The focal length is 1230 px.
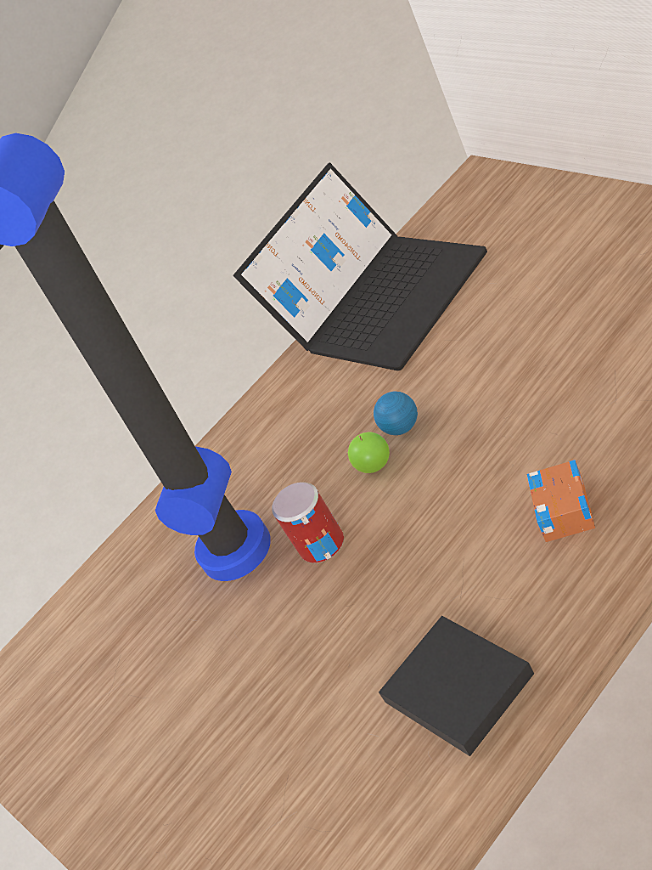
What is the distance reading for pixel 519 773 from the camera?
1.48 meters

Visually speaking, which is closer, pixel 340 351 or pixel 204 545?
pixel 204 545

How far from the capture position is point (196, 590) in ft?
6.25

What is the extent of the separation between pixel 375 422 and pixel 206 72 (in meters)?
3.63

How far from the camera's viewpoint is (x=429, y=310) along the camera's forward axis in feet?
6.99

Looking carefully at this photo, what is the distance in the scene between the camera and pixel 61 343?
4190mm

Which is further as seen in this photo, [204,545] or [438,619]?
[204,545]

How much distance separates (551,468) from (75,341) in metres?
0.68

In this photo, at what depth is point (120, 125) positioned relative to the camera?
16.969ft

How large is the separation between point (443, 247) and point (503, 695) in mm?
968

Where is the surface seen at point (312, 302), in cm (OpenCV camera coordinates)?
(-2.4, -23.9, 220.5)

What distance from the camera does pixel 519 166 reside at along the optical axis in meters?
2.34

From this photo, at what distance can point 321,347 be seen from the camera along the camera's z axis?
2.18 meters

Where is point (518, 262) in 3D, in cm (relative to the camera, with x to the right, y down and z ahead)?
(33.6, -30.2, 214.4)

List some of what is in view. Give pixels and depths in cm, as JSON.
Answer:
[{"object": "box", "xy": [560, 501], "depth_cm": 168.2}, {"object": "can", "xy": [307, 522], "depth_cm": 178.0}]

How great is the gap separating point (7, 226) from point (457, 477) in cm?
77.5

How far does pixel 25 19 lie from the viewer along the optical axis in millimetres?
5353
